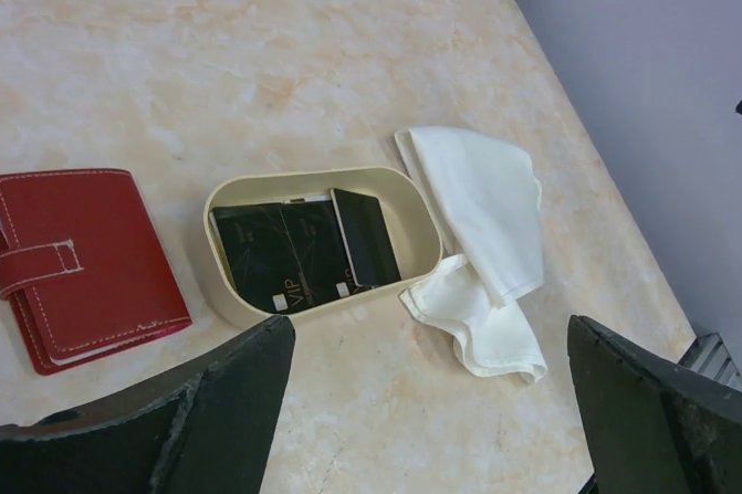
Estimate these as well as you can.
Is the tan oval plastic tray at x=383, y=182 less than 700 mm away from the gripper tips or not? yep
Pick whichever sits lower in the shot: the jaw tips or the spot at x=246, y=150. the jaw tips
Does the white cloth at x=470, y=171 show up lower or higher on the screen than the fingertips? higher
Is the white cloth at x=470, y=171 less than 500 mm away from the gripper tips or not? yep
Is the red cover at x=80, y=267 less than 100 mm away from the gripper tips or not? nope
